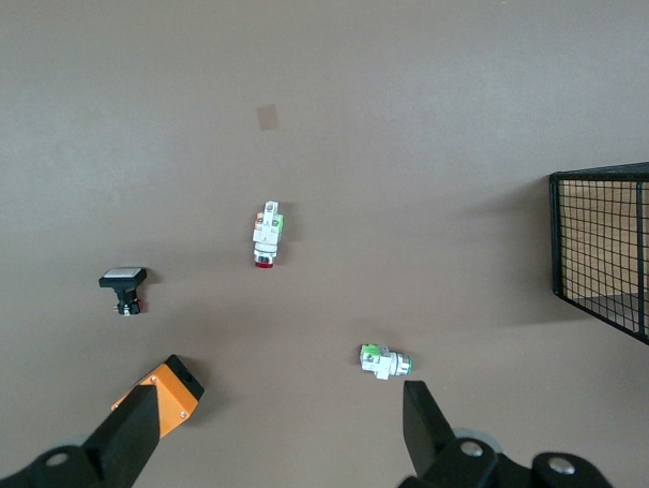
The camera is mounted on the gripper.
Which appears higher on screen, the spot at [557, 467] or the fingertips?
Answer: The fingertips are higher in the picture.
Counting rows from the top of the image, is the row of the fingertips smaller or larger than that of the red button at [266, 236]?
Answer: The row number is larger for the fingertips.
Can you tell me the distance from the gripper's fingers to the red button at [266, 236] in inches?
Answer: Around 13.8 in, I'd say.
